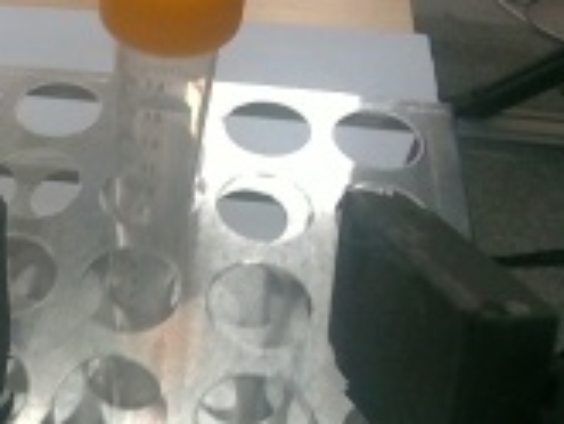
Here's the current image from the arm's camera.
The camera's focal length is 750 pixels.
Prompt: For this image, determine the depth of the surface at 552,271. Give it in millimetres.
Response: 1194

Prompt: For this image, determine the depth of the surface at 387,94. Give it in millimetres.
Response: 296

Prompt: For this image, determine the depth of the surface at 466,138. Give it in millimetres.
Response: 1356

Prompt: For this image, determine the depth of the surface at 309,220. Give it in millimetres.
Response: 151

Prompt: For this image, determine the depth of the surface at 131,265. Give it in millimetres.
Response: 137

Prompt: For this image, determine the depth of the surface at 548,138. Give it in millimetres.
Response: 1371

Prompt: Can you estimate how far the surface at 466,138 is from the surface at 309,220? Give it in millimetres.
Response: 1247

